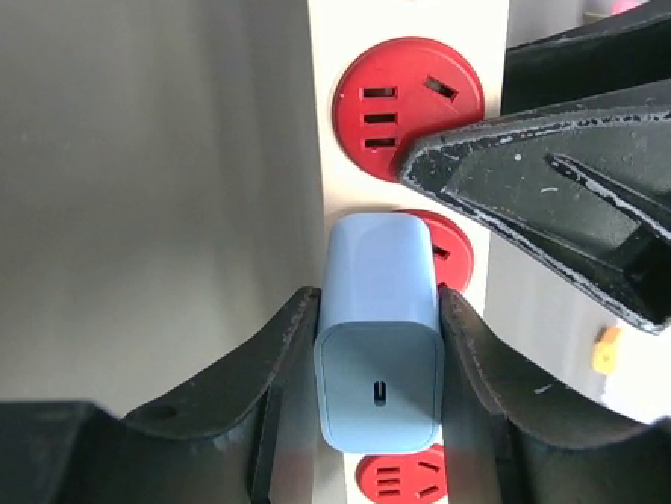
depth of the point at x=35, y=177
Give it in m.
0.139m

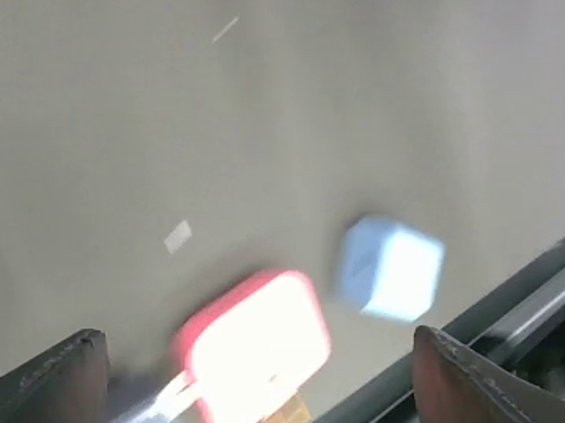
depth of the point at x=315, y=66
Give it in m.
0.298m

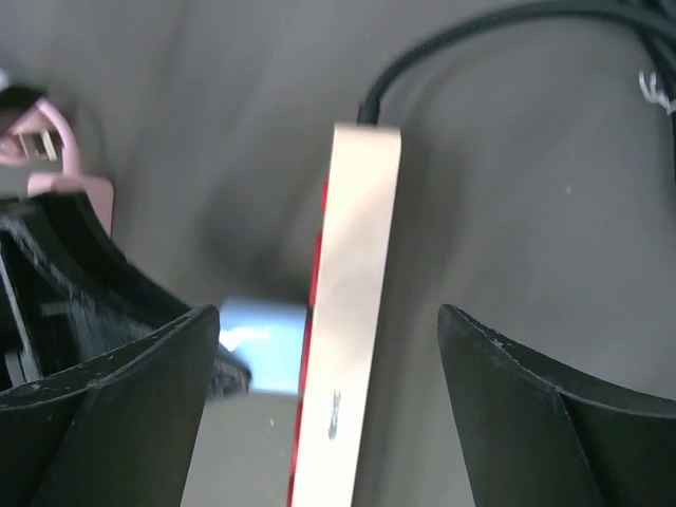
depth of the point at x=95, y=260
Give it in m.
0.194m

